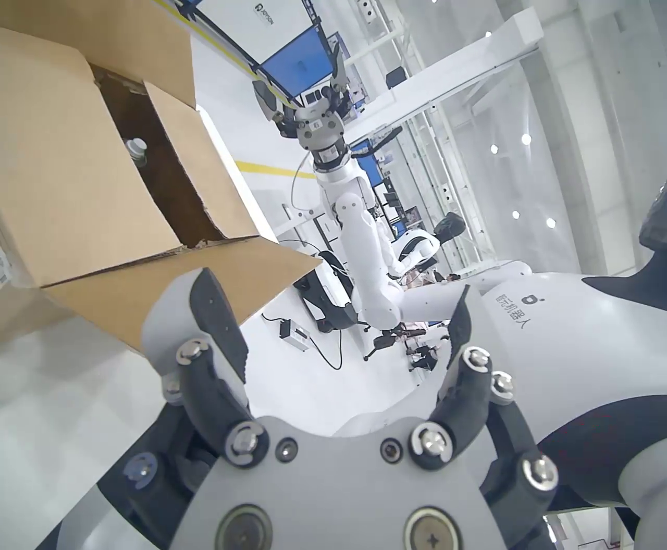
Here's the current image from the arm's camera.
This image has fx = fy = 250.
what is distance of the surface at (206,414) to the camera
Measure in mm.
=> 64 mm
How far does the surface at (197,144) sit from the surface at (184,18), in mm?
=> 3030 mm
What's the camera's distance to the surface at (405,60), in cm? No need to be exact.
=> 518 cm
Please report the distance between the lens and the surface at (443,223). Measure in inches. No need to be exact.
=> 79 in
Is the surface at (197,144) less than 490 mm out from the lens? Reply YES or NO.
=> YES
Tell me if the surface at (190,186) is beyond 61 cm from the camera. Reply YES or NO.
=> NO
